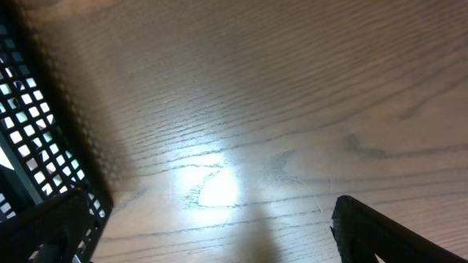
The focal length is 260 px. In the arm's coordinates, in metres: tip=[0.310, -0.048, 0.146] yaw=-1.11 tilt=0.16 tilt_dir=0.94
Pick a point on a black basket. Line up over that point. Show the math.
Black basket: pixel (7, 108)
Where the gripper would land: (221, 105)
Error right in the picture: about -0.162 m
Error up in the picture: about 0.009 m
Picture right, in the arm's axes = (cos(yaw), sin(yaw)) = (cos(-1.11), sin(-1.11)) = (0.445, -0.896)
Picture up, in the arm's axes = (-sin(yaw), cos(yaw)) = (0.896, 0.445)
Move = error right * picture right + error up * picture up = -0.162 * (0.445, -0.896) + 0.009 * (0.896, 0.445) = (-0.064, 0.149) m
Goal = tip + move = (0.310, -0.048) + (-0.064, 0.149) = (0.246, 0.101) m
Distance to move = sqrt((-0.064)^2 + 0.149^2) = 0.162 m
Lined up to begin with (within 0.02 m)? 0.162 >= 0.02, so no
